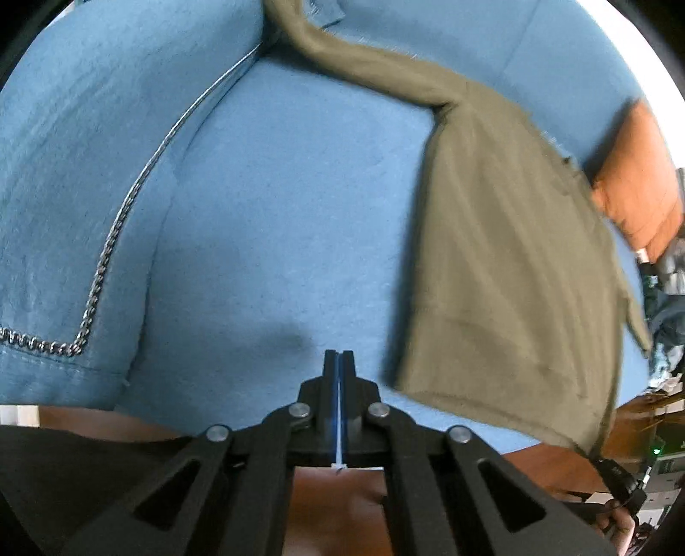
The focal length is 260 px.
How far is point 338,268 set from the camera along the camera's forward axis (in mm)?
190

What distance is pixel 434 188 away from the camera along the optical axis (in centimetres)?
24.1

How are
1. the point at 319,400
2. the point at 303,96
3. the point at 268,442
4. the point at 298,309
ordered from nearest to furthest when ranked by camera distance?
the point at 268,442 → the point at 319,400 → the point at 298,309 → the point at 303,96

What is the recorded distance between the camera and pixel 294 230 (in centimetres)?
19.0

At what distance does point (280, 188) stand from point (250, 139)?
69 mm

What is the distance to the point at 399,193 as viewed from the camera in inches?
8.98

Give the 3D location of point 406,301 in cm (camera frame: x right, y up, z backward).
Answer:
(5.3, -0.8, -19.9)

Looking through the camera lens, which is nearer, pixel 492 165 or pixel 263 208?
pixel 263 208

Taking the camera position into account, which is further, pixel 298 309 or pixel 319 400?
pixel 298 309

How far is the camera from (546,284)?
251 millimetres

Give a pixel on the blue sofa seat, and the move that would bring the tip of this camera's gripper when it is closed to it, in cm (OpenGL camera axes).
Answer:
[266, 213], offset (-5.4, 9.3, -5.9)

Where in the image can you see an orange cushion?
[633, 180]

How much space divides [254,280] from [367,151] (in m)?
0.169

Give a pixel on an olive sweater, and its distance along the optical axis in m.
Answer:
[505, 265], 0.237 m

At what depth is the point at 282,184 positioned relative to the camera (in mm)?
201

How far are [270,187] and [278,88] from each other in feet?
0.546

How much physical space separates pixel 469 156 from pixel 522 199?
0.340 feet

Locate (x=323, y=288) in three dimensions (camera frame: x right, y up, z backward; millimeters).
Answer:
(-10, 2, -183)

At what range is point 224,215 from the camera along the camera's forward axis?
18.2cm

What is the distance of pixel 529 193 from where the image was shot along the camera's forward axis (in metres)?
0.304
